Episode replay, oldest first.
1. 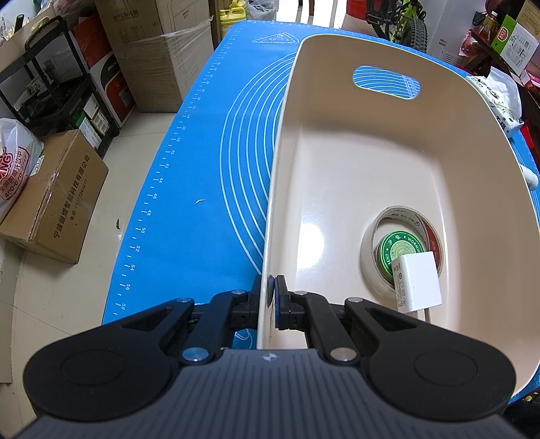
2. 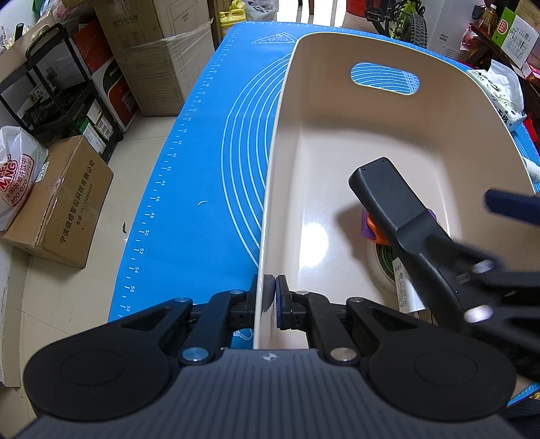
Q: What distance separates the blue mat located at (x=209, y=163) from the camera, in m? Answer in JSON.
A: {"estimate_m": 0.270}
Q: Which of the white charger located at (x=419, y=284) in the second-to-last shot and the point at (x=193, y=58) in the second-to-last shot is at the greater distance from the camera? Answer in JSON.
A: {"estimate": "point at (x=193, y=58) in the second-to-last shot"}
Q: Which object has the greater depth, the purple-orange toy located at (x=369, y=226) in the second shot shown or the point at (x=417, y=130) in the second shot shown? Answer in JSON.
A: {"estimate": "point at (x=417, y=130) in the second shot shown"}
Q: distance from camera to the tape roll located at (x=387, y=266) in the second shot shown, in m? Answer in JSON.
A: {"estimate_m": 0.193}
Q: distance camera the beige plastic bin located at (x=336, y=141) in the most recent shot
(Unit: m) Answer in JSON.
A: {"estimate_m": 0.275}
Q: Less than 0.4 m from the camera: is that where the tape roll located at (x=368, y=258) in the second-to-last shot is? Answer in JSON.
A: {"estimate": true}
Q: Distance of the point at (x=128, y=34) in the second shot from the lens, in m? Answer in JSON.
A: {"estimate_m": 0.576}
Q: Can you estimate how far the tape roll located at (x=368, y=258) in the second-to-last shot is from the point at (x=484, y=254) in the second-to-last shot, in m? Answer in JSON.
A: {"estimate_m": 0.123}
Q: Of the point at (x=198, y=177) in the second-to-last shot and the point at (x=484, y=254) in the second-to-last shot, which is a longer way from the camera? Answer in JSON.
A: {"estimate": "point at (x=198, y=177) in the second-to-last shot"}
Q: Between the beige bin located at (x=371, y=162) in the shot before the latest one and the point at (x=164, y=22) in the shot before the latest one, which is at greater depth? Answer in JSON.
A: {"estimate": "point at (x=164, y=22) in the shot before the latest one"}
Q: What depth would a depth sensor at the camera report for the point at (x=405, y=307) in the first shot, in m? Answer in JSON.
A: {"estimate_m": 0.164}
